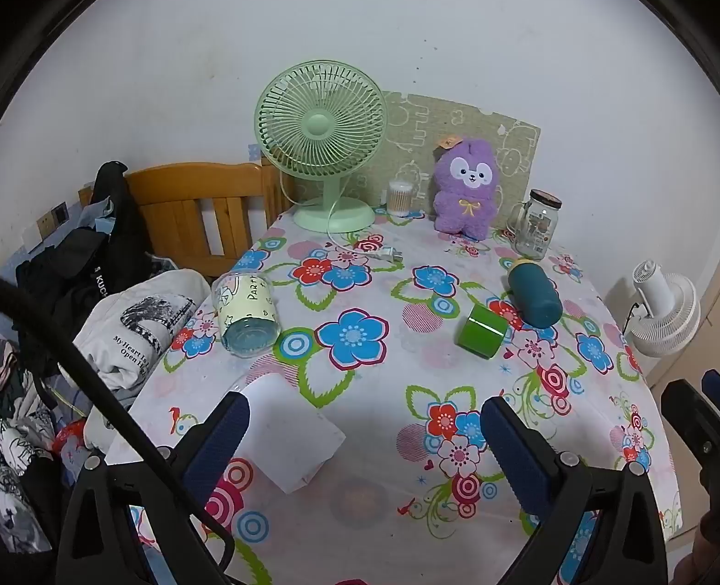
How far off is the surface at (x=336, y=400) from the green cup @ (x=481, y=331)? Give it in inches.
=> roughly 6.8 inches
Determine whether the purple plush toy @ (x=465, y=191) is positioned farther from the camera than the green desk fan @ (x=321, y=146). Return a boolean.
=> true
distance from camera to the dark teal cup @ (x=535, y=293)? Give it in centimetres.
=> roughly 34.8 centimetres
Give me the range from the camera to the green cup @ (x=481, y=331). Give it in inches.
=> roughly 11.4 inches
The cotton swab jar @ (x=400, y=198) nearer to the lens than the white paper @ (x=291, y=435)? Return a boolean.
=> false
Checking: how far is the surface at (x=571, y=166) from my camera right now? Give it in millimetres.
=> roughly 510 millimetres
